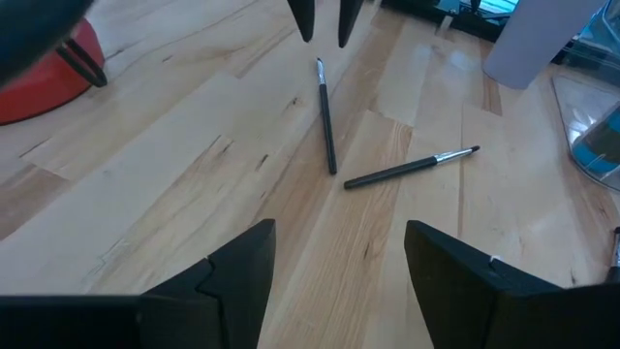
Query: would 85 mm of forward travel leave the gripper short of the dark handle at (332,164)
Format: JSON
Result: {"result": true}
